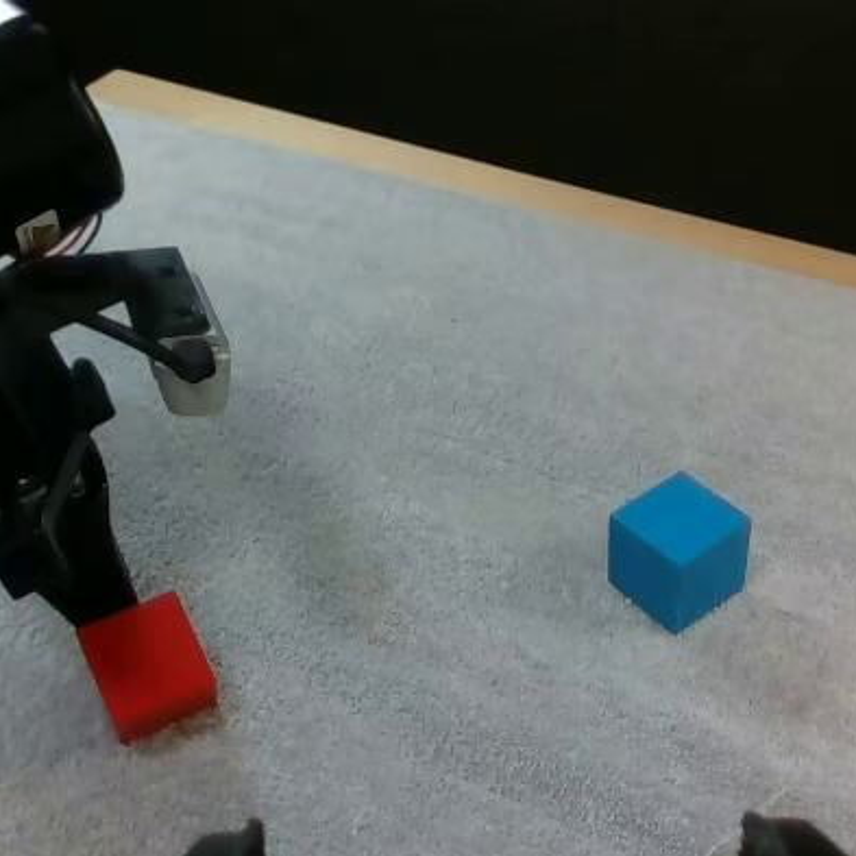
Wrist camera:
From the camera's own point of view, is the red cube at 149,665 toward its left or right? Left
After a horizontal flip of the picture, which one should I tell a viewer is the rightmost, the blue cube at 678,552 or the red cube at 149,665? The red cube
